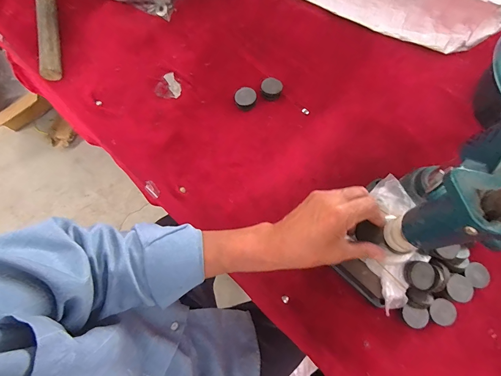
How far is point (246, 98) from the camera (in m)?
0.44
